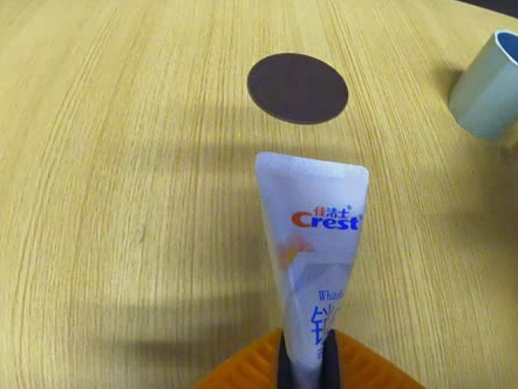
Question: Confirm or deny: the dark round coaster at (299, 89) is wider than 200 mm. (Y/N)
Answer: N

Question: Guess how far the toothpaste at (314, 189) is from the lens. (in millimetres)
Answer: 141 mm

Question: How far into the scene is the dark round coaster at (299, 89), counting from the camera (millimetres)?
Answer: 393 mm

